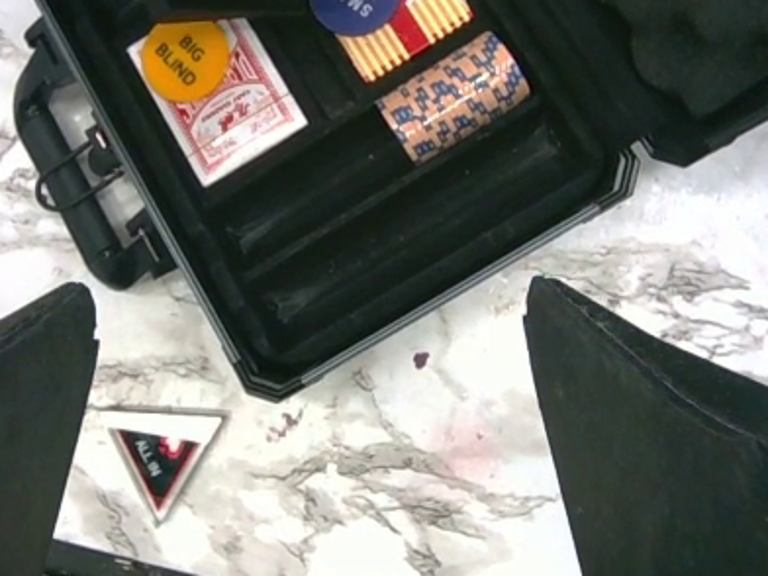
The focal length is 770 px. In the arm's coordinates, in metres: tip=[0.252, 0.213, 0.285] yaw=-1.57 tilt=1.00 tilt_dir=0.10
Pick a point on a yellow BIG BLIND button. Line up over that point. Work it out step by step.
Yellow BIG BLIND button: pixel (183, 55)
Spot straight below the gripper: (406, 298)
Offset right in the picture ≈ -0.116 m
Offset up in the picture ≈ 0.131 m
Picture right, in the arm's axes = (cos(yaw), sin(yaw)) = (cos(-1.57), sin(-1.57)) = (0.001, -1.000)
Picture up, in the arm's axes = (-sin(yaw), cos(yaw)) = (1.000, 0.001)
Move = offset right * picture right + offset up * picture up = -0.116 * (0.001, -1.000) + 0.131 * (1.000, 0.001) = (0.131, 0.116) m
New position = tip + move = (0.252, 0.213) + (0.131, 0.116) = (0.383, 0.329) m
Distance to move = sqrt(0.131^2 + 0.116^2) = 0.175 m
Already lined up (within 0.02 m)? 0.175 >= 0.02, so no
